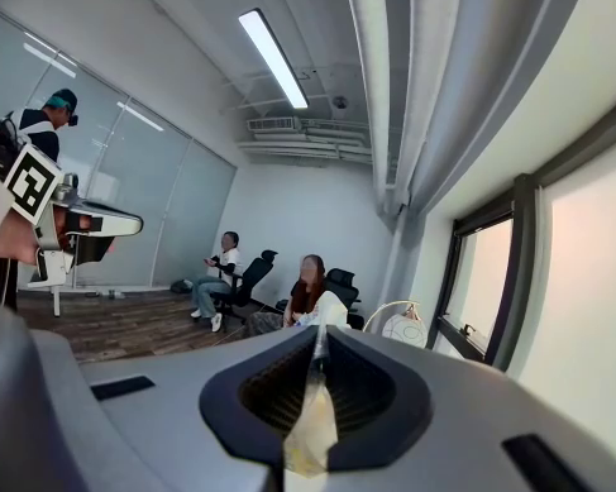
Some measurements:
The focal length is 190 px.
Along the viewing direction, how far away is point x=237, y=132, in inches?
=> 123.8 inches.
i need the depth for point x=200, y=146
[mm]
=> 2638 millimetres.
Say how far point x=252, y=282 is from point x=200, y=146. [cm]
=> 226.3 centimetres.
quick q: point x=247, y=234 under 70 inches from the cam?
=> No.
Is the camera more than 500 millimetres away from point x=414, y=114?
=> Yes.
